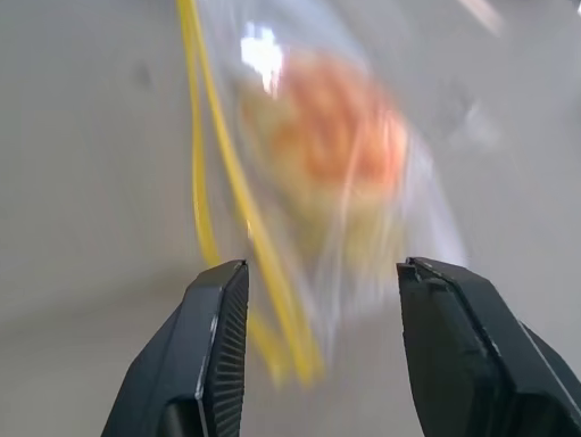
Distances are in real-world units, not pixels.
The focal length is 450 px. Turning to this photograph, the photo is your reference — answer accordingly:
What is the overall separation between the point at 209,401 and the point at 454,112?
0.986ft

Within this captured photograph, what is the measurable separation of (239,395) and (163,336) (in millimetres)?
20

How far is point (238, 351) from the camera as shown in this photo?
0.08 meters

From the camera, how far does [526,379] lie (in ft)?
0.20

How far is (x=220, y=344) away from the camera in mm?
68

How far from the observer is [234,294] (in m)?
0.08

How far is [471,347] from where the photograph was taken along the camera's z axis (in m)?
0.06

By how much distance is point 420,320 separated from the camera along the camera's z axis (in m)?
0.08

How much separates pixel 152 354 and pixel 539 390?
0.05 metres

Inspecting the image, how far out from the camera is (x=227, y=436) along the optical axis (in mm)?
68

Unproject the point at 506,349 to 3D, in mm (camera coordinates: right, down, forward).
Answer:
(31, 19, 63)

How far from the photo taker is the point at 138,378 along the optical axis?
6.1 cm

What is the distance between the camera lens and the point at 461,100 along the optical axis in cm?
32.9

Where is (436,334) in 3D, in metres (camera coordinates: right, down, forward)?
(0.024, 0.019, 0.073)

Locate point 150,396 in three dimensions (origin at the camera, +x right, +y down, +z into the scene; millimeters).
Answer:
(-19, 24, 59)
